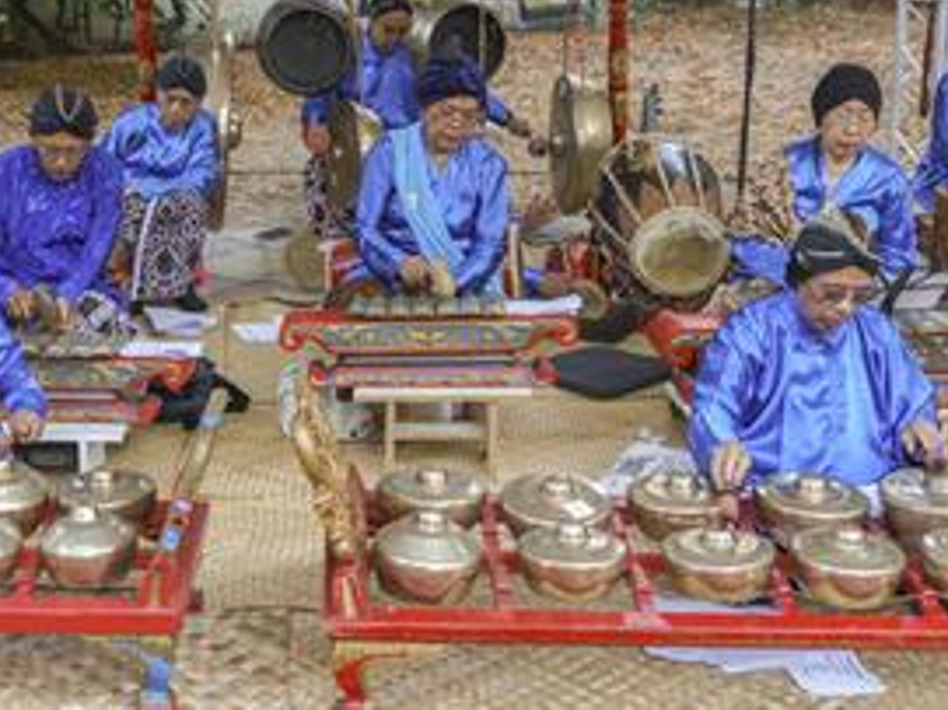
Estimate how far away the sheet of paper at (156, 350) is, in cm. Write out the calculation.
Endpoints: (118, 349), (204, 349)
Actual size: about 26.6 cm
Size in the image = 204 - 118 = 86 px
Focal length: about 1530 px
Distance = focal length * actual size / size in the image = 1530 * 26.6 / 86 = 473.2 cm
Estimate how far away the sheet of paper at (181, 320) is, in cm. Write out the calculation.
Endpoints: (146, 316), (217, 324)
Actual size: about 28.9 cm
Size in the image = sqrt((217 - 146)^2 + (324 - 316)^2) = 71 px
Distance = focal length * actual size / size in the image = 1530 * 28.9 / 71 = 622.8 cm
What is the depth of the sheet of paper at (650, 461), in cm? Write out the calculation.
Endpoints: (597, 482), (688, 451)
Actual size: about 29.9 cm
Size in the image = sqrt((688 - 597)^2 + (482 - 451)^2) = 96 px
Distance = focal length * actual size / size in the image = 1530 * 29.9 / 96 = 476.5 cm
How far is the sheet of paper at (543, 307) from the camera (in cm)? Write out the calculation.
Endpoints: (503, 305), (582, 306)
Actual size: about 23.8 cm
Size in the image = sqrt((582 - 503)^2 + (306 - 305)^2) = 79 px
Distance = focal length * actual size / size in the image = 1530 * 23.8 / 79 = 460.9 cm
